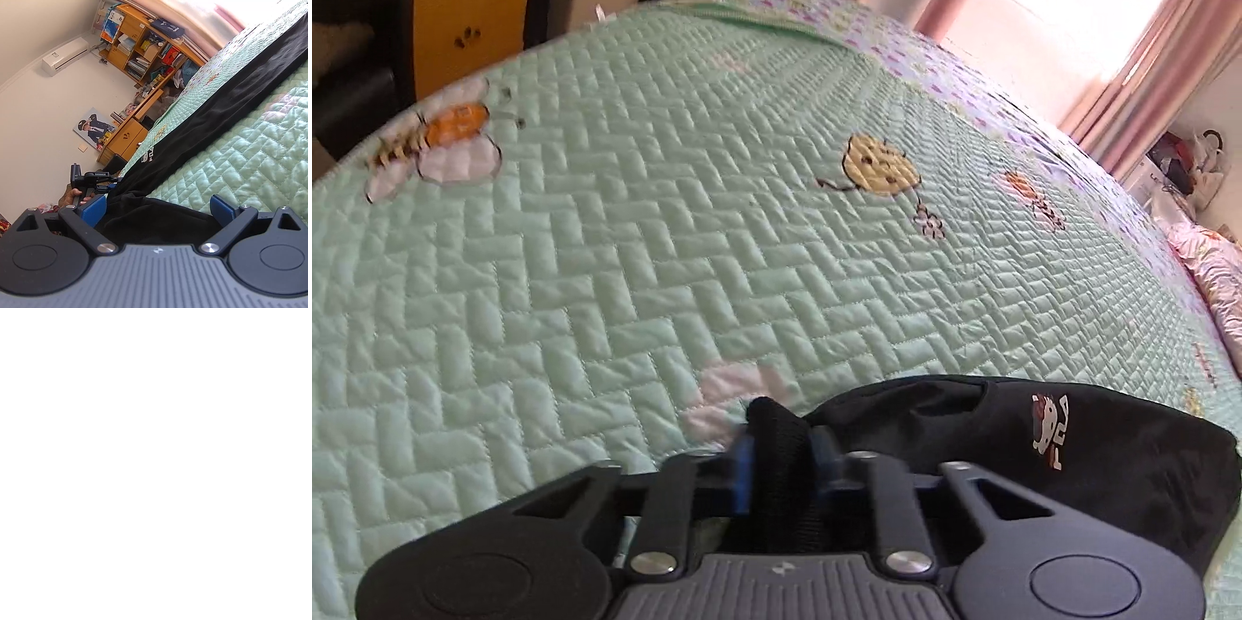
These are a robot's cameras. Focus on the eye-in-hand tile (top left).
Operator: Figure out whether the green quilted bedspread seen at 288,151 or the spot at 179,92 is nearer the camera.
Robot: the green quilted bedspread seen at 288,151
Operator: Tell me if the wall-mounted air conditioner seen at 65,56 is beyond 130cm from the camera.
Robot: yes
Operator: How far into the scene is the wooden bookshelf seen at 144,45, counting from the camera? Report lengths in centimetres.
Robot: 218.0cm
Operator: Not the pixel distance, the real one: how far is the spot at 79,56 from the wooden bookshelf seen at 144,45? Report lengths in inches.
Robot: 41.9in
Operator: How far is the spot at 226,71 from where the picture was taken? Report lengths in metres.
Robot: 0.557m
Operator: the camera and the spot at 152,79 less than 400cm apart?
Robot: yes
